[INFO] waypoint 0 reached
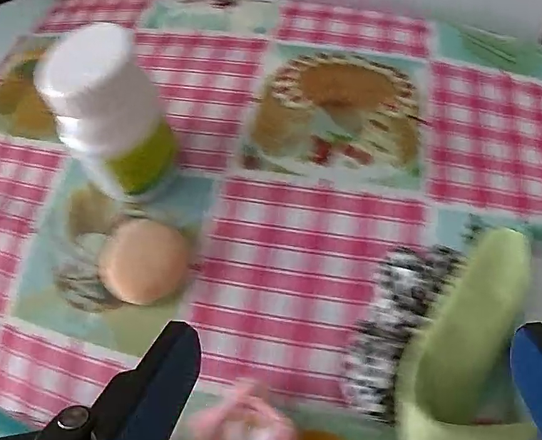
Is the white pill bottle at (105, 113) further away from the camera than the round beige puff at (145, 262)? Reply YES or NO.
NO

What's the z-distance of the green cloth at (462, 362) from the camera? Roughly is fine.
Around 0.17 m

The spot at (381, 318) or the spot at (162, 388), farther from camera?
The spot at (381, 318)

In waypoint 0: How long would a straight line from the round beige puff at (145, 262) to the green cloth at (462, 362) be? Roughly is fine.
Around 0.17 m

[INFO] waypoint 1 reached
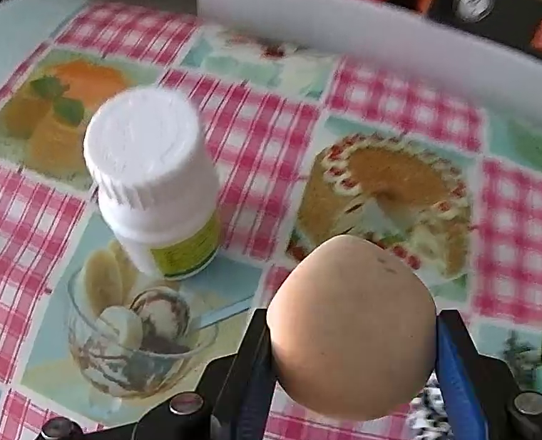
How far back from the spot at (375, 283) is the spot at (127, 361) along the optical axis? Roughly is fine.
Around 0.11 m

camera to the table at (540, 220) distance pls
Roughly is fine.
Around 0.27 m

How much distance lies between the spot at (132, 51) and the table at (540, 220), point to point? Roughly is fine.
Around 0.34 m

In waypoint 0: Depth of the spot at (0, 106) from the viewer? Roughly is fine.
Around 0.31 m

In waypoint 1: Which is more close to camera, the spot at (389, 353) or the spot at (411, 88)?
The spot at (389, 353)

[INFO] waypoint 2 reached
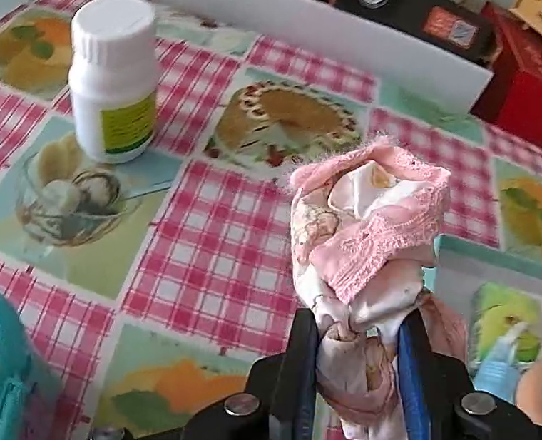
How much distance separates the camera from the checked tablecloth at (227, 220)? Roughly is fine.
Around 0.28 m

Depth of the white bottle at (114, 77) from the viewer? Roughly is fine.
Around 0.23 m

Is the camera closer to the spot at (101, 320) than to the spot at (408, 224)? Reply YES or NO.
NO

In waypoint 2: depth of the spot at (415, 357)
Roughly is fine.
Around 0.09 m

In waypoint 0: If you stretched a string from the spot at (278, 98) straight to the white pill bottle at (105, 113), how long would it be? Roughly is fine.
Around 0.13 m

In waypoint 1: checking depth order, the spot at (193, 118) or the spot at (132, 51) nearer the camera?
The spot at (193, 118)

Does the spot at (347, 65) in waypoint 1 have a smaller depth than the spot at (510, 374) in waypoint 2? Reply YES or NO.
NO

